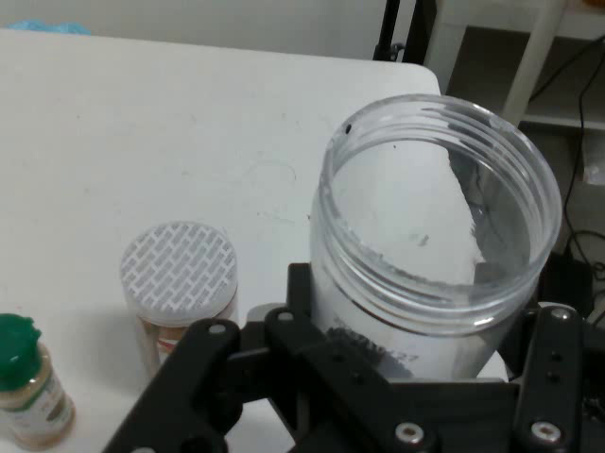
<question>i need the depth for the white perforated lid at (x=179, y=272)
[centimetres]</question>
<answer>31.7 centimetres</answer>
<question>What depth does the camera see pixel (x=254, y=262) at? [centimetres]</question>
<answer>47.0 centimetres</answer>
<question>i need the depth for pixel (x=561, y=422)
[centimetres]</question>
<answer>9.8 centimetres</answer>
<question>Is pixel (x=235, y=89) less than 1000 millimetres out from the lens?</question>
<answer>yes</answer>
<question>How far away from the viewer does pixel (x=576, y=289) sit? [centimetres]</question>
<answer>109.7 centimetres</answer>
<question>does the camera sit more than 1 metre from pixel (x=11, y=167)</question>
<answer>no</answer>
